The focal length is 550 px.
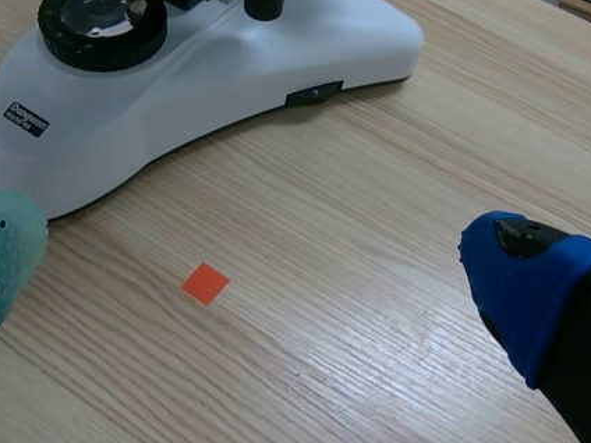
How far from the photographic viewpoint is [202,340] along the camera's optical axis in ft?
0.934

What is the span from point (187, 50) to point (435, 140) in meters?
0.179

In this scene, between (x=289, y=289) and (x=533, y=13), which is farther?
(x=533, y=13)

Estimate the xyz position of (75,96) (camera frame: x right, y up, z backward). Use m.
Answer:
(-0.110, 0.062, -0.270)

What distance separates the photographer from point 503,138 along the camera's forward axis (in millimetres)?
384

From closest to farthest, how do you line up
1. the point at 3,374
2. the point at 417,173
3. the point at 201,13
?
1. the point at 3,374
2. the point at 201,13
3. the point at 417,173

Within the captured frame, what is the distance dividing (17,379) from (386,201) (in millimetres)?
228

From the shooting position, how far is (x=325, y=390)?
11.02 inches

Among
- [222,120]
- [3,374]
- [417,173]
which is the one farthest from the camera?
[417,173]

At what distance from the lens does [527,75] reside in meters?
0.420

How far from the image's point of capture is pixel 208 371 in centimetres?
27.7

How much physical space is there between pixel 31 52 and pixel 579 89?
0.384 metres

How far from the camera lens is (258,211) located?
32.9 centimetres

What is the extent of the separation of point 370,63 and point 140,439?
26.1cm

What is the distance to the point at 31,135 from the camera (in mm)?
269

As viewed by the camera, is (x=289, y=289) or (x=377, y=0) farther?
(x=377, y=0)

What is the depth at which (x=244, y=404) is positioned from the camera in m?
0.271

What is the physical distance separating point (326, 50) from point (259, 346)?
0.182m

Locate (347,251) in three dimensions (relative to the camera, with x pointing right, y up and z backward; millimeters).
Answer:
(31, -18, -323)

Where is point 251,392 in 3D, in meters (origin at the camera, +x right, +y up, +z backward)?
(-0.022, -0.086, -0.275)

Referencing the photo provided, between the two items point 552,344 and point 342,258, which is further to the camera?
point 342,258

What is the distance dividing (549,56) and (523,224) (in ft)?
1.306

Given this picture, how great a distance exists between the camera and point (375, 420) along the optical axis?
10.86 inches
